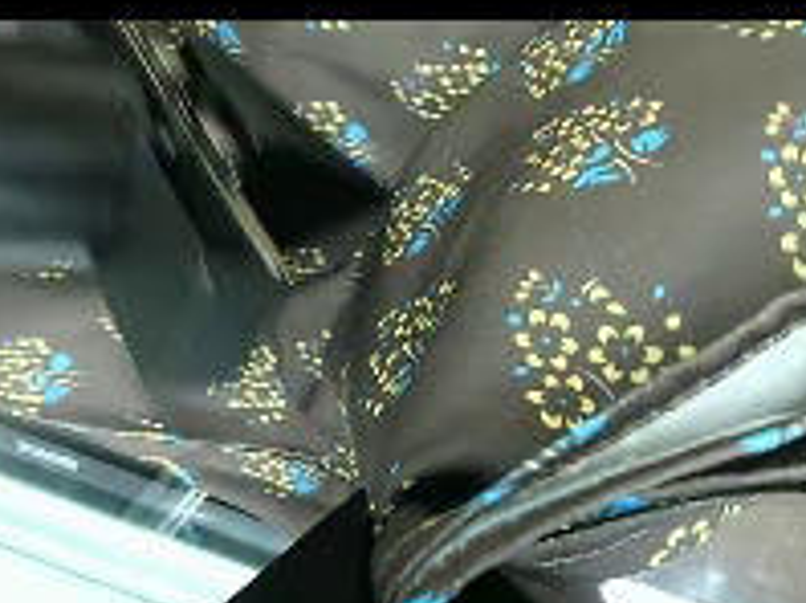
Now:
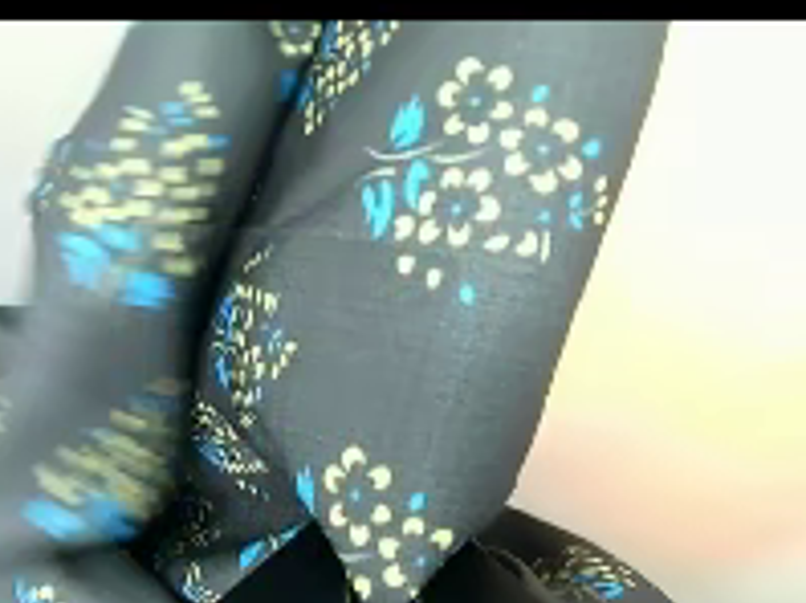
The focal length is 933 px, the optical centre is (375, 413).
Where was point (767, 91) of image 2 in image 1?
out of view
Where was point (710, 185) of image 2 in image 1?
out of view
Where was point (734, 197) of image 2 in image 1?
out of view
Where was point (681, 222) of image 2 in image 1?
out of view
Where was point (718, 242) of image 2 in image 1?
out of view
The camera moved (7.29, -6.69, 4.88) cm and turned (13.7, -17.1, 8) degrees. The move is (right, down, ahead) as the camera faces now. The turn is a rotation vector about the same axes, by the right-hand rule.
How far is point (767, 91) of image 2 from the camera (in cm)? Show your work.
In image 1: out of view, so can't triangulate
Estimated depth ≈ 21.7 cm
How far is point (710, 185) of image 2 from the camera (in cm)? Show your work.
In image 1: out of view, so can't triangulate
Estimated depth ≈ 22.7 cm
